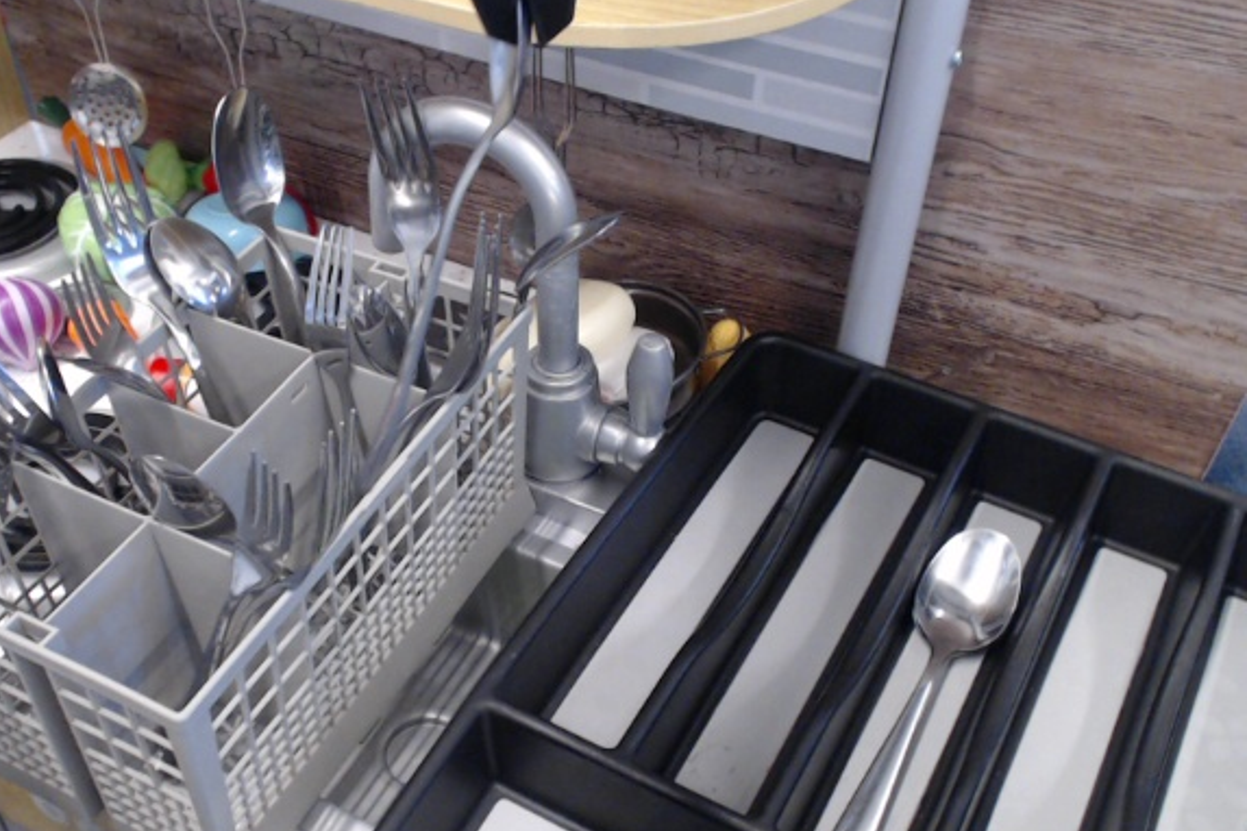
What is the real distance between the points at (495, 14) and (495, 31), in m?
0.007
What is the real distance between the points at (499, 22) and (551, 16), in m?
0.015
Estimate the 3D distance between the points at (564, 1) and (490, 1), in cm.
2.2
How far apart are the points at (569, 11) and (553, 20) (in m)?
0.005
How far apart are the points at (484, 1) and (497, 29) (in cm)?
1.3
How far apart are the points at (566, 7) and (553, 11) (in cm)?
0.4
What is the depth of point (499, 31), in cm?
38.6
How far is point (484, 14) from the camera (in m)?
0.378
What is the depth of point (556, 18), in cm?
38.5
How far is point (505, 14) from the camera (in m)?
0.380
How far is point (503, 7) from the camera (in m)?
0.377
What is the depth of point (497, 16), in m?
0.380
